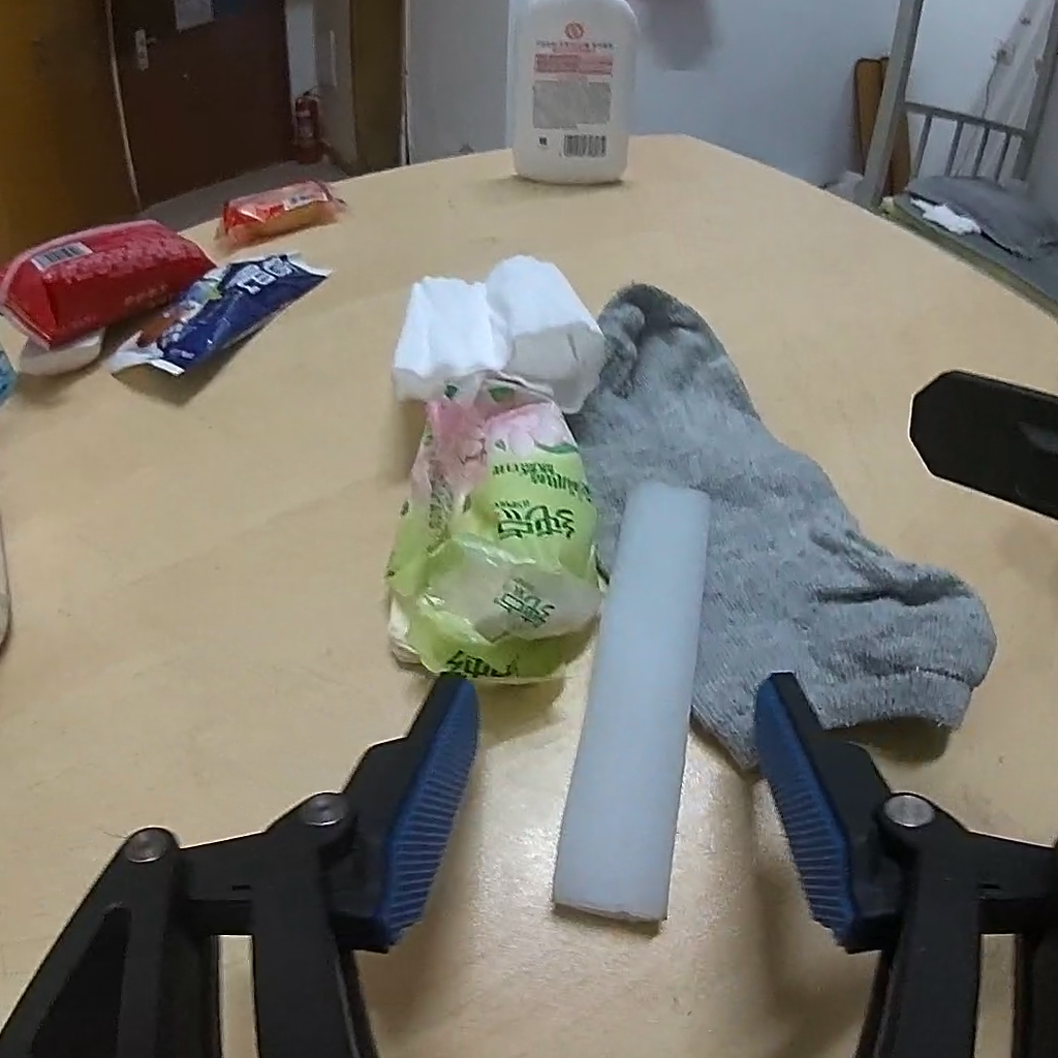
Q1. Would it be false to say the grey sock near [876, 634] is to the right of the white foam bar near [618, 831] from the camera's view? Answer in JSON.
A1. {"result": "no"}

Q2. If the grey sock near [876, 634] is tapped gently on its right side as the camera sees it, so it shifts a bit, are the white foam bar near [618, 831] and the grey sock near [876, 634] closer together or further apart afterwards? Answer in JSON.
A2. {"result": "closer together"}

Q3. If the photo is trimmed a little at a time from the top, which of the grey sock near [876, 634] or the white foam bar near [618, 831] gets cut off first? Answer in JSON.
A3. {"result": "the grey sock"}

